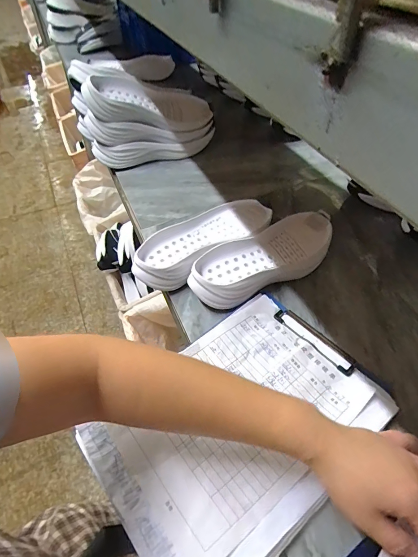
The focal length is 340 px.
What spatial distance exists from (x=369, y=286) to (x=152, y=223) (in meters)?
0.39

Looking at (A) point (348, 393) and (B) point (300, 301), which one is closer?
(A) point (348, 393)

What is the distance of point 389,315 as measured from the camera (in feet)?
1.55

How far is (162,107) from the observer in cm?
76.0

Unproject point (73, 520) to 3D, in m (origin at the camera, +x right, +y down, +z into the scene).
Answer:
(-0.155, 0.276, 0.390)

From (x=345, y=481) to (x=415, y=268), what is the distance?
0.38m

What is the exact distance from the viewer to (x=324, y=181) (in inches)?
28.47

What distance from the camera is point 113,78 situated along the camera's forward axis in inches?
28.50

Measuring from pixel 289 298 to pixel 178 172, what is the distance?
0.41 m

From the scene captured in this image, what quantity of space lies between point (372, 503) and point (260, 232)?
0.39 metres

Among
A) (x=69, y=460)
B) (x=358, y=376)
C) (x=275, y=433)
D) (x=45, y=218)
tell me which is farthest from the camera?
(x=45, y=218)

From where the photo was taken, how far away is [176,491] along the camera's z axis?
0.33 meters

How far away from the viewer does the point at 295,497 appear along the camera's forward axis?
32.8cm

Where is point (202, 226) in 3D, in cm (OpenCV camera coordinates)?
(-1.1, -9.2, 60.0)

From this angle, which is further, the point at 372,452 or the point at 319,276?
the point at 319,276

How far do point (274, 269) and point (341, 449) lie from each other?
261mm

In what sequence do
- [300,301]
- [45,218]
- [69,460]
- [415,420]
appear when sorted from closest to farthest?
[415,420], [300,301], [69,460], [45,218]

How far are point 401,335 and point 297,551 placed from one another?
0.28m

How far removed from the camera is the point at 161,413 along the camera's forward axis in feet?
0.93

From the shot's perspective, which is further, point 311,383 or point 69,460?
point 69,460

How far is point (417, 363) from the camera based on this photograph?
42.7 centimetres

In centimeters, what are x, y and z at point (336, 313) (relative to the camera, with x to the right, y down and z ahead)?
(17.9, 4.9, 48.0)

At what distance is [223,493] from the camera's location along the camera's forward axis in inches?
13.07
